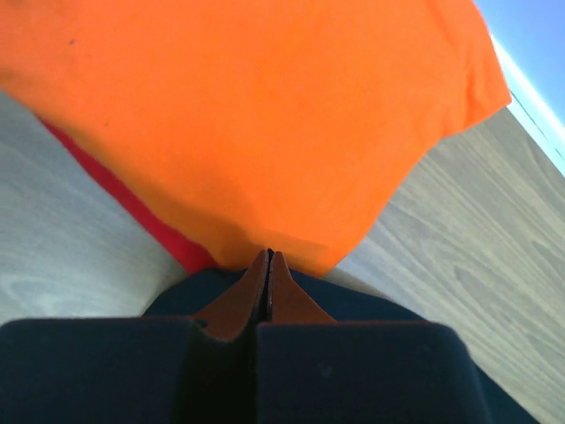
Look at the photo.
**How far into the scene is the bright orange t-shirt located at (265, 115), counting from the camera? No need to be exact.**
0.16 m or so.

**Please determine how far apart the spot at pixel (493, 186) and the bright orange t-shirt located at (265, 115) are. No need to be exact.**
Around 0.23 m, point to point.

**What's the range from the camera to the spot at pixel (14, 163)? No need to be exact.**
0.19 m or so.

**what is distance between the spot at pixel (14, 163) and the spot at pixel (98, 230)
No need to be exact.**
0.05 m

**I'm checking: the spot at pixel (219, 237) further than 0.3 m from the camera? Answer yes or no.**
no

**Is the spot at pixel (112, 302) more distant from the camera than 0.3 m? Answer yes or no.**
no

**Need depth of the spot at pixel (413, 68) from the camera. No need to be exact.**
It's about 0.19 m away.

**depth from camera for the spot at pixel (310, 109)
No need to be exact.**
0.17 m.

